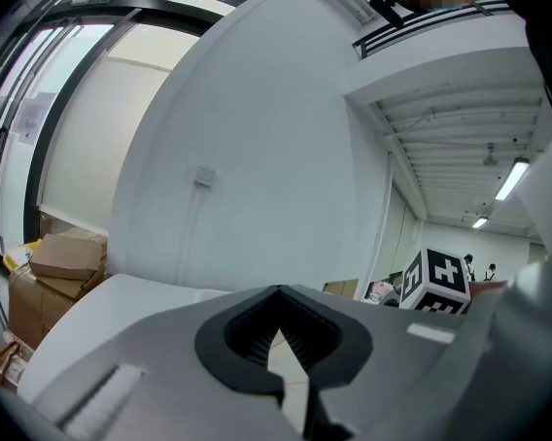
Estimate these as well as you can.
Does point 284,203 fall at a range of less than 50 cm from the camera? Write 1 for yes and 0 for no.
0
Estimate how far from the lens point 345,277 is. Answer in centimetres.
Approx. 135.1 cm.
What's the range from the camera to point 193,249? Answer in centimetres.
Approx. 67.2 cm.
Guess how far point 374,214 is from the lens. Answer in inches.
Approx. 60.6 in.
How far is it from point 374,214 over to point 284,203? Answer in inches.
Approx. 51.1 in.
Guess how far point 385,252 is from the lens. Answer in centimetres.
Approx. 250.9 cm.
